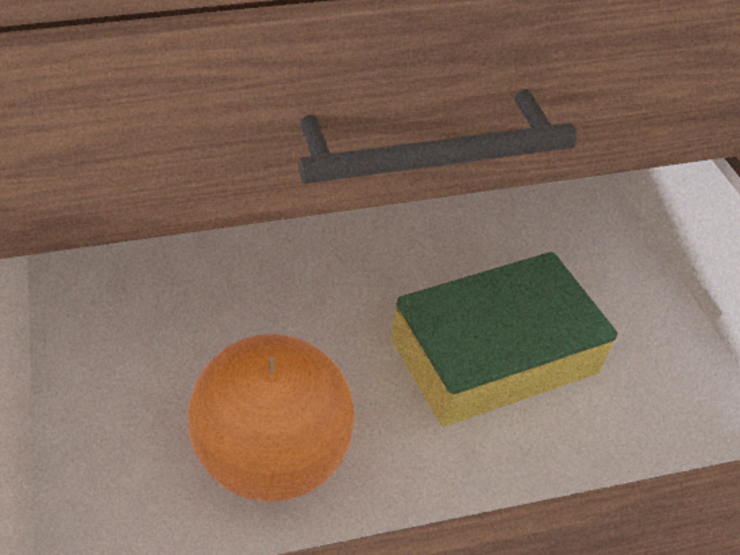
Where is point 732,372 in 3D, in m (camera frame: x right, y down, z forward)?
(0.209, 0.055, 0.525)

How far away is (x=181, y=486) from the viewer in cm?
44.4

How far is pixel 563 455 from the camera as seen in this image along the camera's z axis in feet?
1.565

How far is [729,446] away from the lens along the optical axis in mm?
490

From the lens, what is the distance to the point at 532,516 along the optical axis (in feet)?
1.120

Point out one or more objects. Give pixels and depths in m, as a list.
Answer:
- sponge [500,336]: 0.479 m

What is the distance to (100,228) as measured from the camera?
0.390 m

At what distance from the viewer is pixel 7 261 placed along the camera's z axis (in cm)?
46.2

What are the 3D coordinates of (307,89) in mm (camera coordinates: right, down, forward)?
(-26, -78, 365)

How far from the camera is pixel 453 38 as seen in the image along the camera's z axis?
1.202 feet

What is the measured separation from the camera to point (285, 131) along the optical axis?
37.8 cm
